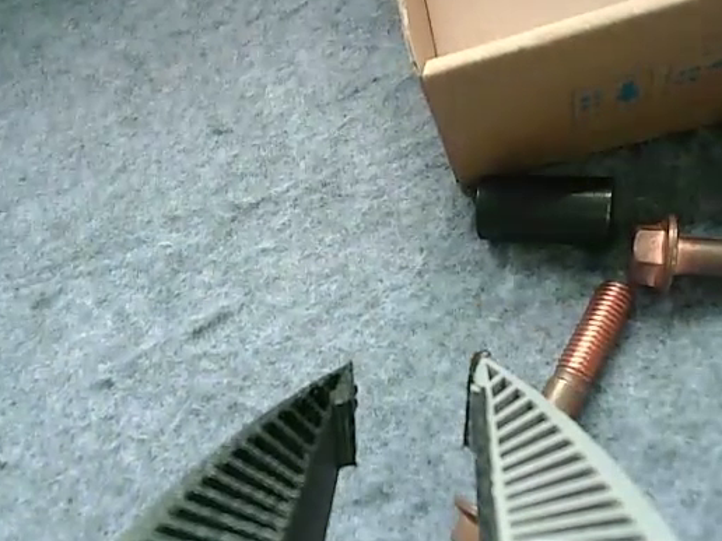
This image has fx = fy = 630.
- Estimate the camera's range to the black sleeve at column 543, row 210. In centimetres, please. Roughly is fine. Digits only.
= 16
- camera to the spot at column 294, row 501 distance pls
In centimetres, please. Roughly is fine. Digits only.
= 9
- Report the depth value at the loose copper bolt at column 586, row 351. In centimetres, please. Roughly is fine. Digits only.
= 15
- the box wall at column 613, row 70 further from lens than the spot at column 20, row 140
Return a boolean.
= false
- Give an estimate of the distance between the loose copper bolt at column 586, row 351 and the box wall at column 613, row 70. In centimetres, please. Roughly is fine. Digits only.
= 7
